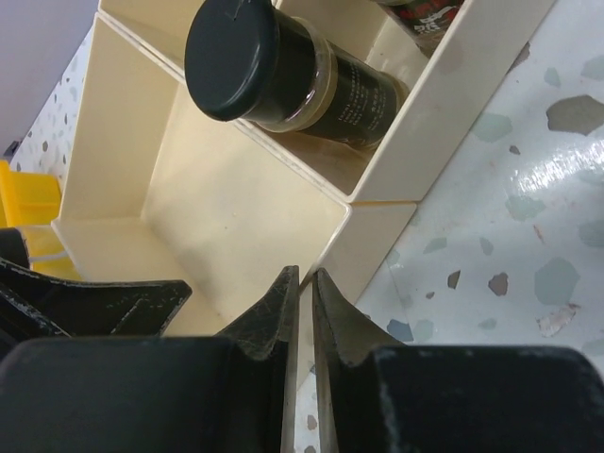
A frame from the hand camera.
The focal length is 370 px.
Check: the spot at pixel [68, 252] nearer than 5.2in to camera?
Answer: no
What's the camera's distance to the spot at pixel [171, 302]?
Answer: 9.7in
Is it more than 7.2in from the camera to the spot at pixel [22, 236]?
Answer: yes
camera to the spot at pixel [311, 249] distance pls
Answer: 9.3in
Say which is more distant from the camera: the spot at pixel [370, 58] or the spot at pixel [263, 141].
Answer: the spot at pixel [370, 58]
